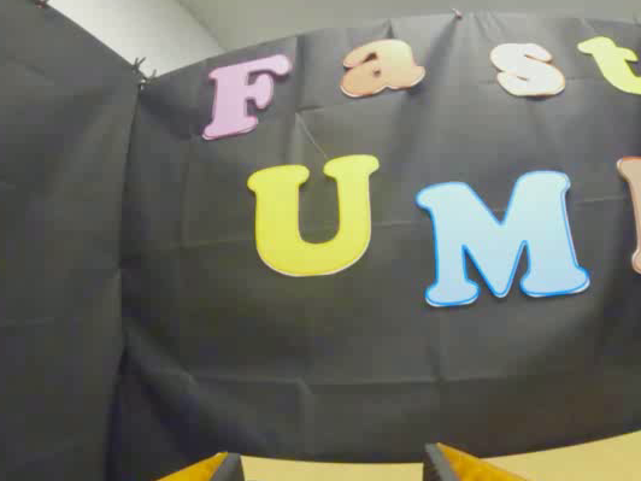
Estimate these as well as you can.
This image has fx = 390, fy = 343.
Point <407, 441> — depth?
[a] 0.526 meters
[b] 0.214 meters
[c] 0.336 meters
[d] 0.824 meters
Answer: d
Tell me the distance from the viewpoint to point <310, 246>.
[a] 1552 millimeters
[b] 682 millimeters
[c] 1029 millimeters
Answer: c
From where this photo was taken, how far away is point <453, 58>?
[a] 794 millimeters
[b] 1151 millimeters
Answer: b
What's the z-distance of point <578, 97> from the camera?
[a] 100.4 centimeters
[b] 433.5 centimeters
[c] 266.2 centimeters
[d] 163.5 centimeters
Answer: a
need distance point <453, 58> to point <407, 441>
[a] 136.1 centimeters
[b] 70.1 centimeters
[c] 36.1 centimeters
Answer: a
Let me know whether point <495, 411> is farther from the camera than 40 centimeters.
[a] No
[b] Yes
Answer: b
